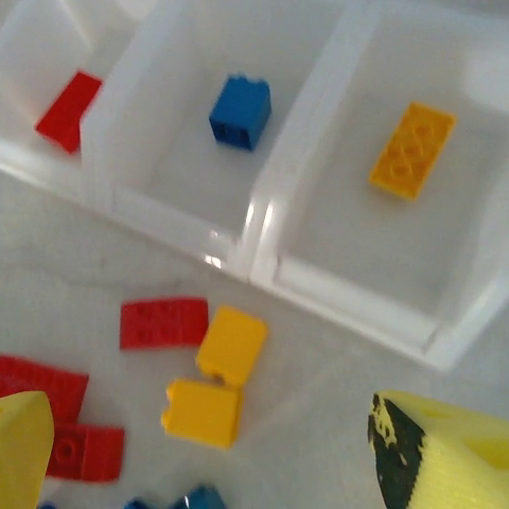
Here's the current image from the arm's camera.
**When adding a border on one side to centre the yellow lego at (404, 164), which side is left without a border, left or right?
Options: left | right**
left

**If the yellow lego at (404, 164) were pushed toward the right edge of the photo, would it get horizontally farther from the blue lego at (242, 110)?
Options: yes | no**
yes

